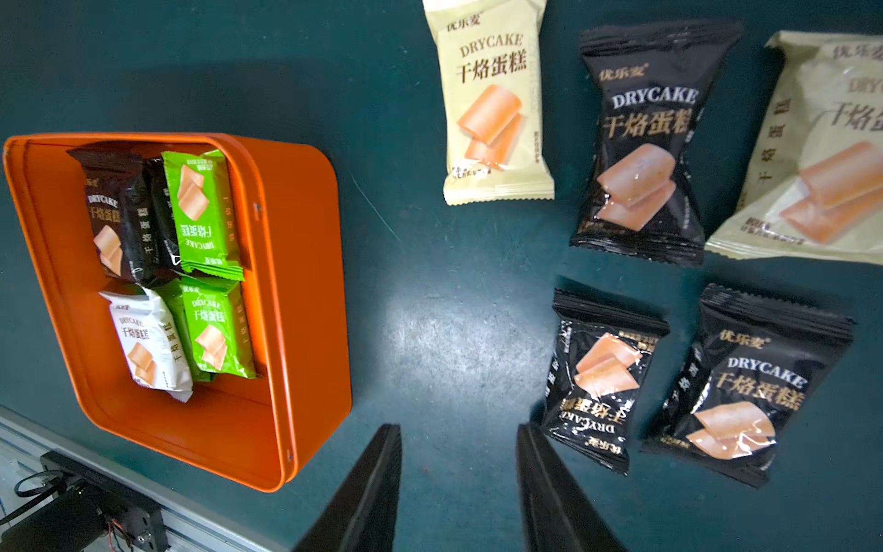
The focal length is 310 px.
- Sideways distance, fingertips to the green pack at (197, 177)?
A) right by 15.6 cm
B) left by 15.6 cm
- B
- Should the arm shift up or down, in the image from its camera, to be aimed at the pale yellow packet at (485, 33)?
A) down
B) up
- B
- How much lateral travel brings the tool tip in line with the black cookie packet at (608, 338)?
A) left by 7.3 cm
B) right by 7.3 cm
- B
- you need to point at the green pack at (197, 177) - up or down in your camera picture?
A) down
B) up
- B
- how much further forward from the jaw tips to the black cookie packet at (608, 338)
A) 9.8 cm
B) 5.8 cm
- B
- Horizontal alignment with the pale yellow packet at (485, 33) requires moving which way, left or right?
A) left
B) right
- B
